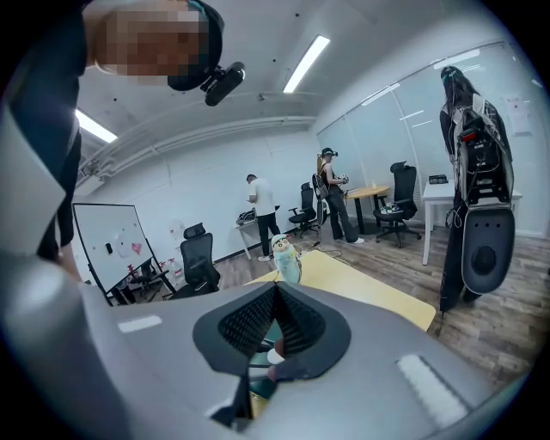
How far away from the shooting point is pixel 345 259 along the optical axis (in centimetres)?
154.8

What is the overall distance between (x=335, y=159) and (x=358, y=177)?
0.71 meters

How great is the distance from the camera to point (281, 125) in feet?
8.37

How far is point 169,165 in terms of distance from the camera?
7.252 ft

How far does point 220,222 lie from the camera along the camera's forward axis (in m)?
2.63

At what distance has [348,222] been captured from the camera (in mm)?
1832

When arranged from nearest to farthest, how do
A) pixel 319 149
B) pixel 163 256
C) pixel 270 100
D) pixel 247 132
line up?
pixel 270 100 < pixel 163 256 < pixel 247 132 < pixel 319 149

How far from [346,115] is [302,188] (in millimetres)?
1788

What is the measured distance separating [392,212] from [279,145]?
8.893ft

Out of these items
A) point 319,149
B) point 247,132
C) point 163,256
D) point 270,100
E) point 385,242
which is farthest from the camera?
point 319,149

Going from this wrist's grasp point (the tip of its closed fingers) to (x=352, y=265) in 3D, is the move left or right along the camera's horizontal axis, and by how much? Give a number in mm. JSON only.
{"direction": "right", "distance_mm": 929}

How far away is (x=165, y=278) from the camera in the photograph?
1.03 meters

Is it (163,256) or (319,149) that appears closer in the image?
(163,256)

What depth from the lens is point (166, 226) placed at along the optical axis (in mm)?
2241

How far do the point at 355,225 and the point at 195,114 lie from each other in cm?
413.0

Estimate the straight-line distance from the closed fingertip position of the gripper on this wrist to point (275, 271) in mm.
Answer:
577

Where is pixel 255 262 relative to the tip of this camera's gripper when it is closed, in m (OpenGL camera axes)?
(-0.372, -0.758, -2.151)

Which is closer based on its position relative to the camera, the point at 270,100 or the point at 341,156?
the point at 270,100

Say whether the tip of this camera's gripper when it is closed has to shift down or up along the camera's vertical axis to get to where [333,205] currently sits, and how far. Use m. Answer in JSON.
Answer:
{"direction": "up", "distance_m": 0.236}

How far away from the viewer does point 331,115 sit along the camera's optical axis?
7.469 feet

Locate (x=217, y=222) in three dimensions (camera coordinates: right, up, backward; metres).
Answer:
(-1.247, -0.095, -2.614)

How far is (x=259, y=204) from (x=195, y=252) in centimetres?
116.1

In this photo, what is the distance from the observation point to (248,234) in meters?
2.87

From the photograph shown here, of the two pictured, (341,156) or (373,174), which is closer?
(373,174)

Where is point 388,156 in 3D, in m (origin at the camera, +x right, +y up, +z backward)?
(1.842, 1.009, -1.642)

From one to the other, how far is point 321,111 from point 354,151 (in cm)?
127.7

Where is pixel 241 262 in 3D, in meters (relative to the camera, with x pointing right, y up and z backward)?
(-0.696, -0.877, -2.415)
